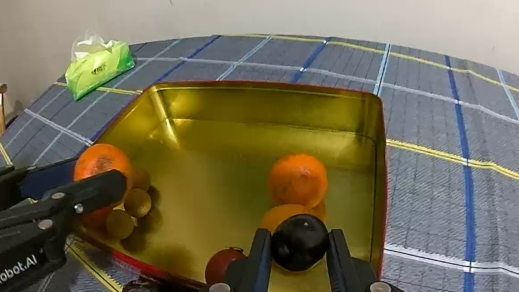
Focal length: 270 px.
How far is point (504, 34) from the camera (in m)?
0.41
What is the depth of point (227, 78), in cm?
35.1
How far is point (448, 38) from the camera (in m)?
0.47
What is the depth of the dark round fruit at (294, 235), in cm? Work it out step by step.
Physical size: about 2.3 cm
Edge pixels: (282, 221), (316, 263)
Size in pixels = sqrt((316 - 282)^2 + (263 - 221)^2) = 54 px
Distance from the camera = focal length * physical size / size in pixels = 270 * 2.3 / 54 = 11.5 cm
